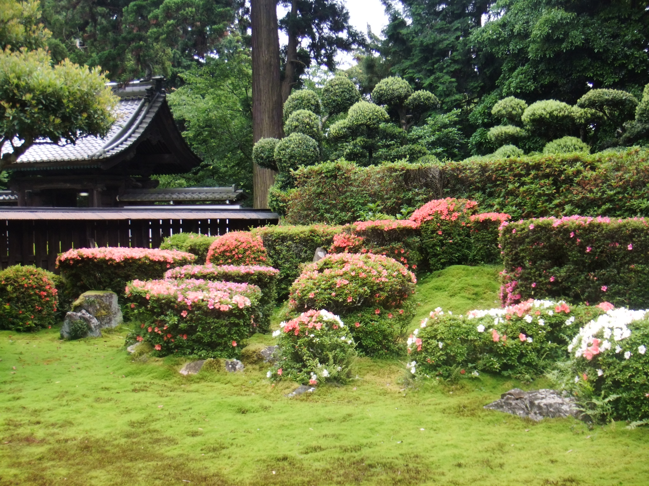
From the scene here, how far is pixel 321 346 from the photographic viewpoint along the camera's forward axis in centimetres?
547

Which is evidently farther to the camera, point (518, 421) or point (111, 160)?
point (111, 160)

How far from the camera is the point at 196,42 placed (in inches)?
952

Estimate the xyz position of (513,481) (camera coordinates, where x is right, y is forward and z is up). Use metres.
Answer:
(1.17, 3.27, -1.47)

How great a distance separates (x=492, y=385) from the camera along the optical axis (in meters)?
4.93

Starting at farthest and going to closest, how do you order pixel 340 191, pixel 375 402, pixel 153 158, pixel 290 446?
pixel 153 158 > pixel 340 191 > pixel 375 402 > pixel 290 446

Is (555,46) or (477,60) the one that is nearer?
(555,46)

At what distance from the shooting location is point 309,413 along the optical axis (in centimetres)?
461

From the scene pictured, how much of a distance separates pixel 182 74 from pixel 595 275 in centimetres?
2047

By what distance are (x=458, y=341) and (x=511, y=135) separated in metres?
12.4

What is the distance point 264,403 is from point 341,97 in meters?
13.2

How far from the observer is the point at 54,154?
13.4m

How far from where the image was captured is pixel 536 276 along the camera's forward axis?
6.75 metres

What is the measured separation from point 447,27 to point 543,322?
19.2 metres

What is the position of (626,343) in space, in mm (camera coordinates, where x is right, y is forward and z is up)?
(2267, 3973, -752)

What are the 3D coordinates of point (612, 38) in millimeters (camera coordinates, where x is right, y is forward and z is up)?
(8869, 16328, 6301)

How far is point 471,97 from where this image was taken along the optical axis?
21.8m

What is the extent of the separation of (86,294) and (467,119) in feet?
55.0

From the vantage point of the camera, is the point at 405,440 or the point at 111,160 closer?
the point at 405,440

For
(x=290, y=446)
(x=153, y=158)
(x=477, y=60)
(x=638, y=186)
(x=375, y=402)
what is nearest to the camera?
(x=290, y=446)

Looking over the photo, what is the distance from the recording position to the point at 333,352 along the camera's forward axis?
216 inches

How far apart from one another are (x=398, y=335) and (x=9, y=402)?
13.8 feet

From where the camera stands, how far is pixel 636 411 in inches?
152
